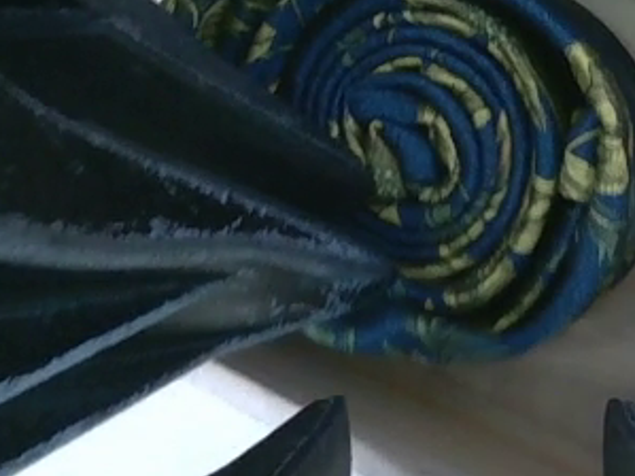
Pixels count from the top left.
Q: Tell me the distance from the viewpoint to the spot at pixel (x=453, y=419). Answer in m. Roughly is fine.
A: Roughly 0.19 meters
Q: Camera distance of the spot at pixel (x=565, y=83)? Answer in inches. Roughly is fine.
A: Roughly 6 inches
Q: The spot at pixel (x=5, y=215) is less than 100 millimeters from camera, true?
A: Yes
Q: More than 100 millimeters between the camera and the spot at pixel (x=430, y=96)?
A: Yes
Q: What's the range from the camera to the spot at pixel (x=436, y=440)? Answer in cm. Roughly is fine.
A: Roughly 18 centimeters
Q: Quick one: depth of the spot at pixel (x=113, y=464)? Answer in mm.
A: Roughly 246 millimeters
